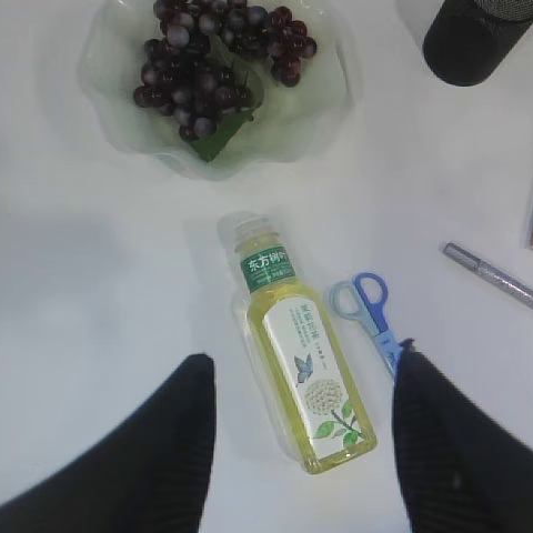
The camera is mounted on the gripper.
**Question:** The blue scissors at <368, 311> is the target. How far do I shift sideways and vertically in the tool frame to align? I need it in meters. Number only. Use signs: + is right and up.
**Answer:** (0.060, -0.155)

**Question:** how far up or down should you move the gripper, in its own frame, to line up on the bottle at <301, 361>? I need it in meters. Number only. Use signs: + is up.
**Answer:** -0.156

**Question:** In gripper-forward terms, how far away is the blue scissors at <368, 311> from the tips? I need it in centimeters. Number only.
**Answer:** 33.3

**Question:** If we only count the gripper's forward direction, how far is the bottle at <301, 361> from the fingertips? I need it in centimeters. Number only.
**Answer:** 25.4

